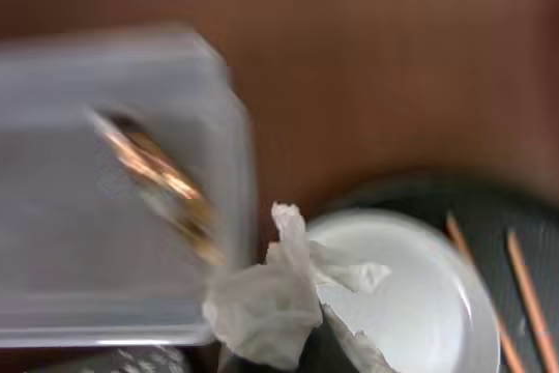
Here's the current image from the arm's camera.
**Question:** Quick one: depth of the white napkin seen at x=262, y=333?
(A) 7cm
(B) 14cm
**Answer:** (A)

